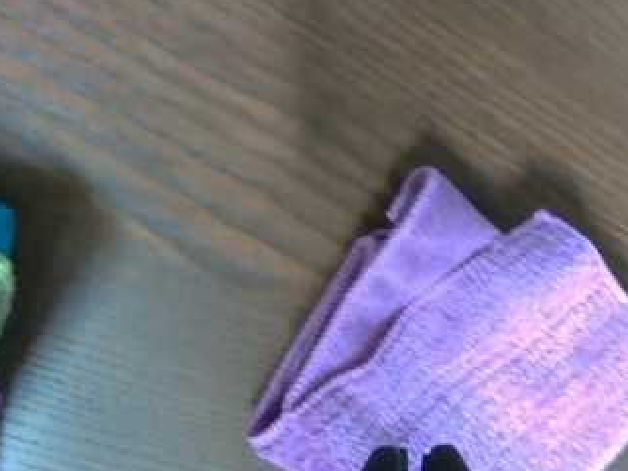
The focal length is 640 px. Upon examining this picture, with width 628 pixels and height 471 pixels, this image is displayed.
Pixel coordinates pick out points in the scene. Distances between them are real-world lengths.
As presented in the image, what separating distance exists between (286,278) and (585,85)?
0.166 m

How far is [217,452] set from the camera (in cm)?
26.7

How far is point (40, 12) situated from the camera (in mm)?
231

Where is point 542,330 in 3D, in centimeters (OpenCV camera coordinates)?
(9.4, 3.9, 25.3)

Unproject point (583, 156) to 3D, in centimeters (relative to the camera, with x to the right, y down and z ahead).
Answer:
(13.0, -3.8, 29.4)

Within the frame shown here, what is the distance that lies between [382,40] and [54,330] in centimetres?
16.8

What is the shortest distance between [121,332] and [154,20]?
0.377 ft

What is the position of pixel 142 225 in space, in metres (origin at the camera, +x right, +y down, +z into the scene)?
(-0.062, -0.004, 0.248)

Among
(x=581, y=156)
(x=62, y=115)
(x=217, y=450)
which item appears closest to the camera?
(x=62, y=115)

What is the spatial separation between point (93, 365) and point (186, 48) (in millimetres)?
122

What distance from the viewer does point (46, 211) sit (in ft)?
0.785

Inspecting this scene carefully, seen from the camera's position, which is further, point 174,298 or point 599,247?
point 599,247

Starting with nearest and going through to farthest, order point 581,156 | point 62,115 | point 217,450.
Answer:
1. point 62,115
2. point 217,450
3. point 581,156

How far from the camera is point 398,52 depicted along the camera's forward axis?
0.264m

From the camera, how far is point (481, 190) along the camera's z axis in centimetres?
28.2

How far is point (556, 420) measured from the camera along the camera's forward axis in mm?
260

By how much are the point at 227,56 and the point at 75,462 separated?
0.164 metres

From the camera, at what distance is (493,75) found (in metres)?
0.276

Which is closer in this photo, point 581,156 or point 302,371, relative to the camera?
point 302,371

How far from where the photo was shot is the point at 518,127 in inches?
11.11

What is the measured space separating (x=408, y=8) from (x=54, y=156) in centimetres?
14.7

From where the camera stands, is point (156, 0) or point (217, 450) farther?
point (217, 450)

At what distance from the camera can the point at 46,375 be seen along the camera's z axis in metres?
0.247
